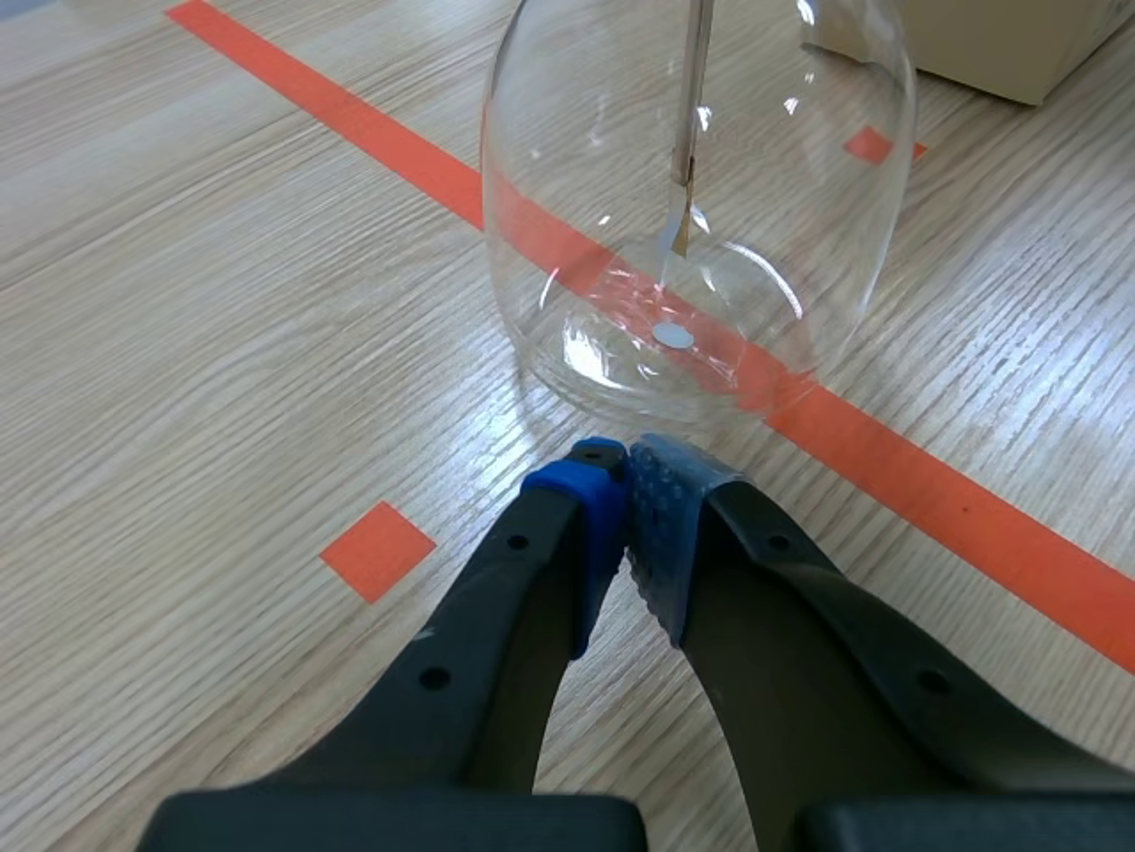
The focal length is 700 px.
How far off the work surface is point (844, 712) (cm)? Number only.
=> 5.4
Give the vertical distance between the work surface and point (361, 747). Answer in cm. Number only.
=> 7.1
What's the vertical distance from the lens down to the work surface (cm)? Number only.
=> 14.7
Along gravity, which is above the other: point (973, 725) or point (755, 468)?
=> point (973, 725)
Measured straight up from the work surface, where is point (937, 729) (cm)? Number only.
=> 6.6
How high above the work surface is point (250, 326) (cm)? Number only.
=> 0.0
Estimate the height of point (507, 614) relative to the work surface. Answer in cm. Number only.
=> 5.7
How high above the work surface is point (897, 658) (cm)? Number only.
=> 6.0
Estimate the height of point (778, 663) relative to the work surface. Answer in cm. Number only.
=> 4.2
